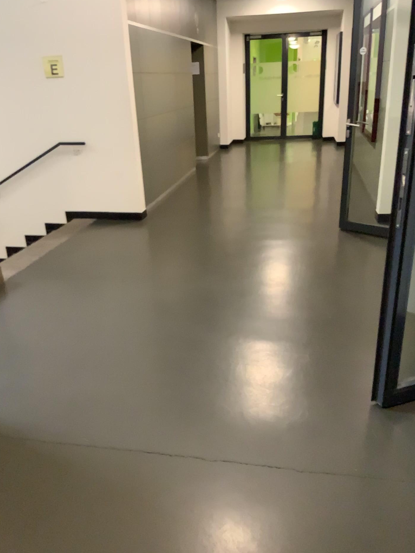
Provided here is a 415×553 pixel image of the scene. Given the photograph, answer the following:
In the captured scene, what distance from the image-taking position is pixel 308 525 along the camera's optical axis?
5.57 feet

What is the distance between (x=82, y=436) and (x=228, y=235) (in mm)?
3089

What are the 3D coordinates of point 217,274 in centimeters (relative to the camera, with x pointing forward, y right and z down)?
(392, 8, -1)

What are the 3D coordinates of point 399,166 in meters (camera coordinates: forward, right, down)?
(1.84, 0.75, -0.43)

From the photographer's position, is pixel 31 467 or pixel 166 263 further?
pixel 166 263

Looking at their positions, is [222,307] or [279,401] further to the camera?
[222,307]

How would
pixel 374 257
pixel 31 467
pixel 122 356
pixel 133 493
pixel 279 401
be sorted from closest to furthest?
pixel 133 493
pixel 31 467
pixel 279 401
pixel 122 356
pixel 374 257

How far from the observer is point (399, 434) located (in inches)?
82.5

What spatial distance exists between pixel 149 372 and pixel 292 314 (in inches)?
43.6

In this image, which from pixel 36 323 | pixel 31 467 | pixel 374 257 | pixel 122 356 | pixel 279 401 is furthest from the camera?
pixel 374 257

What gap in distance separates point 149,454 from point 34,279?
2417mm

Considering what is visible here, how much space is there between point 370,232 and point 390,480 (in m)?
3.20

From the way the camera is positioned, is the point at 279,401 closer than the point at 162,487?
No

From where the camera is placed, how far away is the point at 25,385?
2548mm

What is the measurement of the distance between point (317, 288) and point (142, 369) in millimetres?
1587

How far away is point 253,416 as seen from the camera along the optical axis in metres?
2.24

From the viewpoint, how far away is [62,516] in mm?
1780

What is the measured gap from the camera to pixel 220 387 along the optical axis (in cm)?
247

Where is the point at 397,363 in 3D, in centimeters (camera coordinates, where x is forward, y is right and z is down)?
(220, 88, 40)

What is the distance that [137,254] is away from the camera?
445cm

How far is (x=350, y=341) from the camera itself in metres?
2.87

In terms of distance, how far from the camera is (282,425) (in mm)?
2175

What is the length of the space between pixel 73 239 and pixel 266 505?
376 centimetres
